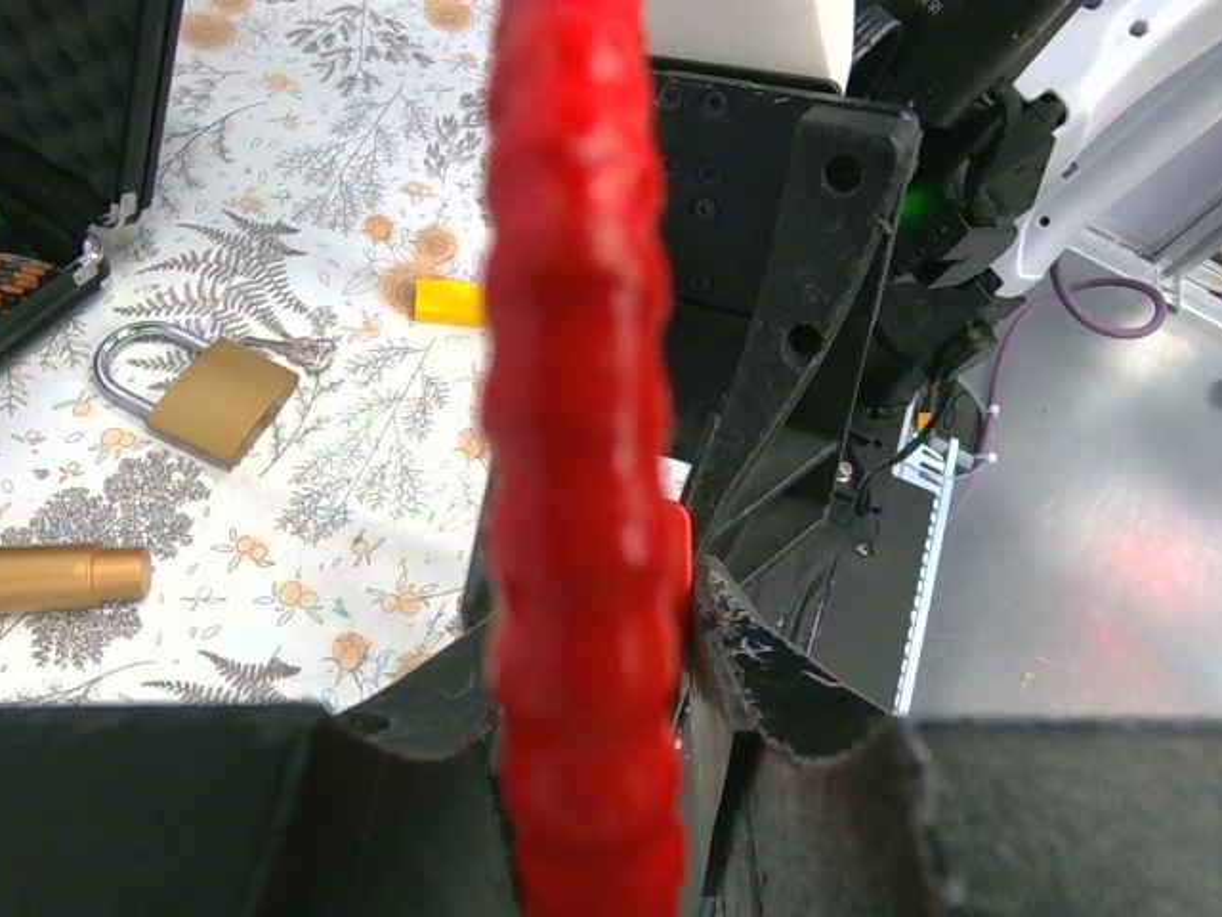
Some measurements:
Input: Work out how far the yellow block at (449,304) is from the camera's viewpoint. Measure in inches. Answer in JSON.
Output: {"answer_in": 20.7}
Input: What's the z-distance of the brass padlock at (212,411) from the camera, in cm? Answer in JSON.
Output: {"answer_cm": 44.8}
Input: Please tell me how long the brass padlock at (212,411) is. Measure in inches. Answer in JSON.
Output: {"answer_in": 4.2}
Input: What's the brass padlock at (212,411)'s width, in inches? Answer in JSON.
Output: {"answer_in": 2.4}
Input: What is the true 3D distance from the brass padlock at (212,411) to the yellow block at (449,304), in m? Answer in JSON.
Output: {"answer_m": 0.155}
